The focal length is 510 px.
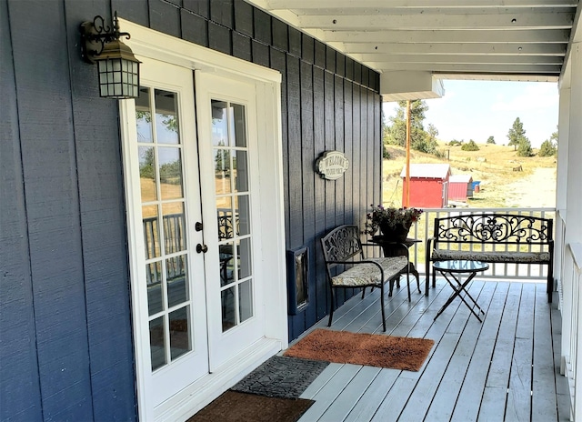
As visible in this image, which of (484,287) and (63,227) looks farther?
(484,287)

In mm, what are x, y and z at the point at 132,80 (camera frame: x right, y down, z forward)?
(-670, -551, 2162)

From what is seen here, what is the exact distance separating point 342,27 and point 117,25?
237cm

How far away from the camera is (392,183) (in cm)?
1666

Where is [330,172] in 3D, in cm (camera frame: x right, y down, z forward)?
(37, -36, 479)

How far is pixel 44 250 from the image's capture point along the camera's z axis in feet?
6.61

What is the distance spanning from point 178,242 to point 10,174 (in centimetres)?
120

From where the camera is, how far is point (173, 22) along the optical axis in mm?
2713

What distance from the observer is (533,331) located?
4297 millimetres

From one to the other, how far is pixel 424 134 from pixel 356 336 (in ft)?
46.7

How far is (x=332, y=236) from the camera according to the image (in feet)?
15.8

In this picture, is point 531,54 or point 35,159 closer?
point 35,159

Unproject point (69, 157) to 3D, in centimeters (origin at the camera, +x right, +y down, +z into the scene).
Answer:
(-92, -22, 213)

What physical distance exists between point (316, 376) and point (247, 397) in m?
0.54

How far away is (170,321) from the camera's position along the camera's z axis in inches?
115

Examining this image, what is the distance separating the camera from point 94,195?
2.25 metres

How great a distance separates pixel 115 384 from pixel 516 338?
3152 millimetres

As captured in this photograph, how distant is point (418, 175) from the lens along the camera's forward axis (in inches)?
595

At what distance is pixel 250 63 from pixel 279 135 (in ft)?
2.01

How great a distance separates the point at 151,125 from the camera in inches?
108

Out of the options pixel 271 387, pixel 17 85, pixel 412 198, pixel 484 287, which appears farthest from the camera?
pixel 412 198

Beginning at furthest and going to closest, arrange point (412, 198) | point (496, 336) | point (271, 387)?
1. point (412, 198)
2. point (496, 336)
3. point (271, 387)
